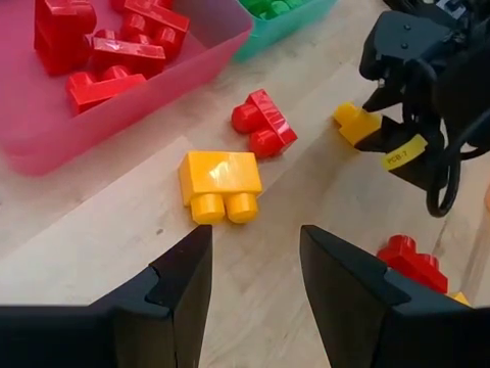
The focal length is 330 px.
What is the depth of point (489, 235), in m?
0.44
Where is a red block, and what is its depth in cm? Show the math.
Position in the image: (258, 119)
Edges: (245, 103), (281, 151)
Apparent span = √((281 - 245)² + (151 - 103)²) = 60 px
Actual span ≈ 6.1 cm
Distance = focal length × actual span / apparent span = 330 × 6.1 / 60 = 33.5 cm
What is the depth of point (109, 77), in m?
0.28
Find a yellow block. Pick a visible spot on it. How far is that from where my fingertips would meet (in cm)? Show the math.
Where the fingertips would meet: pixel (257, 245), depth ≈ 11.0 cm
Yellow block: pixel (219, 174), depth ≈ 28.4 cm
Ahead = object depth - fingertip depth = 28.4 - 11.0 = 17.4 cm
Right of the fingertips ≈ -1.6 cm
Down from the fingertips ≈ -3.0 cm
Straight-line distance = √(ahead² + right² + down²) = √(17.4² + (-1.6)² + (-3.0)²) = 17.7 cm
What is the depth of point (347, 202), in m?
0.37
